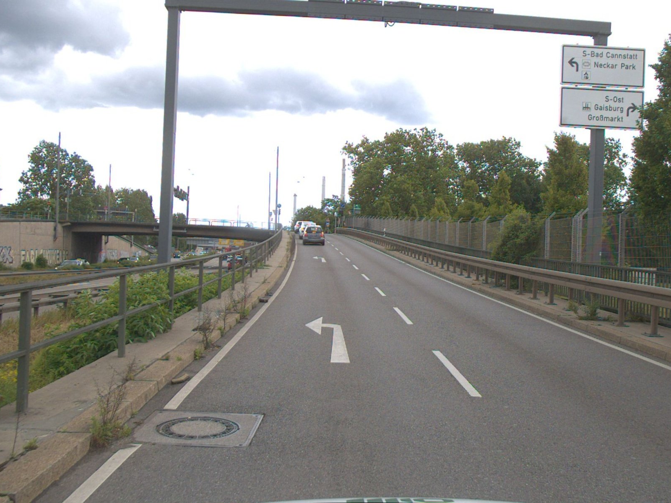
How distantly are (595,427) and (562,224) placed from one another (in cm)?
1359

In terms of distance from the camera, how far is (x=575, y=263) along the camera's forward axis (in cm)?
1673

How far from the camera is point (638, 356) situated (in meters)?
9.78

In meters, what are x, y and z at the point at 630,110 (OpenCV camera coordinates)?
(8.53, -3.90, 19.24)

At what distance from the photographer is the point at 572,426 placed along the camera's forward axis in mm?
5943

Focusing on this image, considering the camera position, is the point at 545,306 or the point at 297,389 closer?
the point at 297,389

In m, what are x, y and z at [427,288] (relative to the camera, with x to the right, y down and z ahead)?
(2.97, 1.14, 21.81)

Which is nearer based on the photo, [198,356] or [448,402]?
[448,402]

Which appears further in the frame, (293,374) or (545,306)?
(545,306)

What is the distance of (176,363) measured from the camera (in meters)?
7.95

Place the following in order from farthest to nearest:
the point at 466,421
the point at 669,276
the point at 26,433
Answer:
the point at 669,276, the point at 466,421, the point at 26,433

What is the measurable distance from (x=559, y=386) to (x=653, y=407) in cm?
112

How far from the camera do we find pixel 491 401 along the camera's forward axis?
6792 mm

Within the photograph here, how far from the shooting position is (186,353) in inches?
340

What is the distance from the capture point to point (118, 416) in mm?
5270

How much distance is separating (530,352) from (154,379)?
5.55m

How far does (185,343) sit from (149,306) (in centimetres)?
70

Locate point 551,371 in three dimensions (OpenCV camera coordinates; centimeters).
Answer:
(272, 144, 842)

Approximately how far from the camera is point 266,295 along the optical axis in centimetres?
1804

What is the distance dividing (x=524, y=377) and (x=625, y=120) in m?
11.6

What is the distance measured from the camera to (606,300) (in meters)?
14.9

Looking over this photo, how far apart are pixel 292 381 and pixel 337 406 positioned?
1.14 metres

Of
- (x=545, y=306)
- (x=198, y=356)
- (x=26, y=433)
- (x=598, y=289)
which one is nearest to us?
(x=26, y=433)
